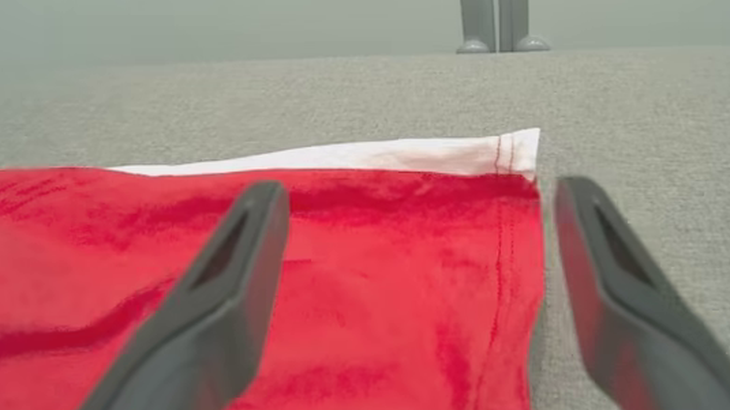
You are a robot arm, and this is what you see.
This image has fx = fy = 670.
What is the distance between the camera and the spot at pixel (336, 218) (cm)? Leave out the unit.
29.3
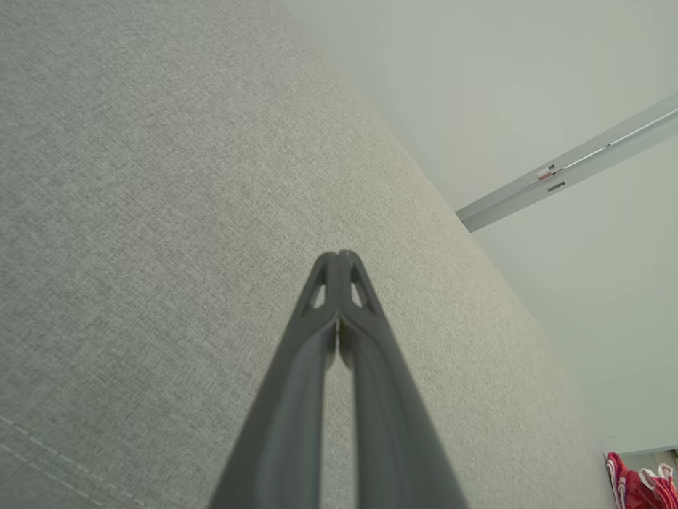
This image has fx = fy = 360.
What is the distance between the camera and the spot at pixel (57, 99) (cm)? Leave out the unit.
15.6
